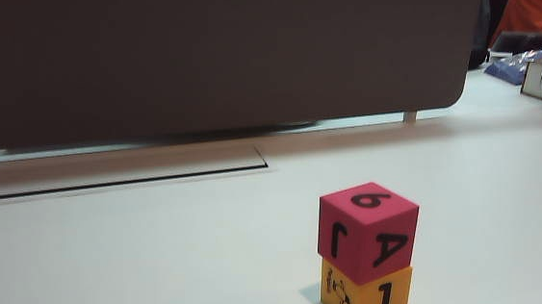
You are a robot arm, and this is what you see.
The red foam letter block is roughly 0.07 m across.
